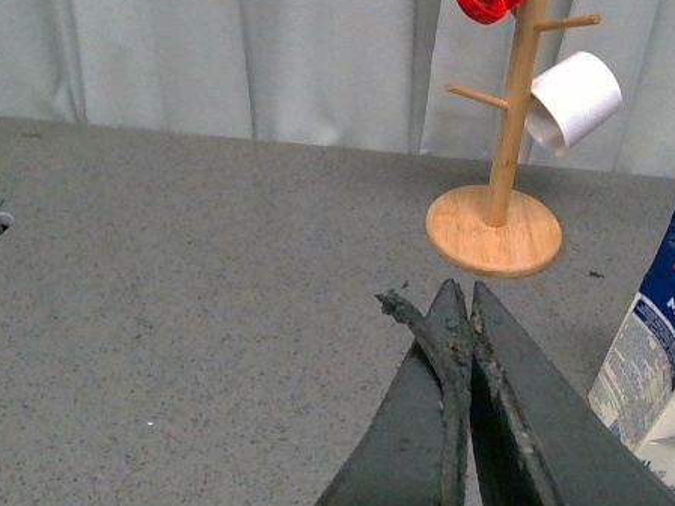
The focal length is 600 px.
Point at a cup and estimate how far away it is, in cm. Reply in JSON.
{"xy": [576, 95], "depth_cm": 49.8}
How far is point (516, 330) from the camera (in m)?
0.085
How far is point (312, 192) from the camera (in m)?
0.624
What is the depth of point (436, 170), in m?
0.673
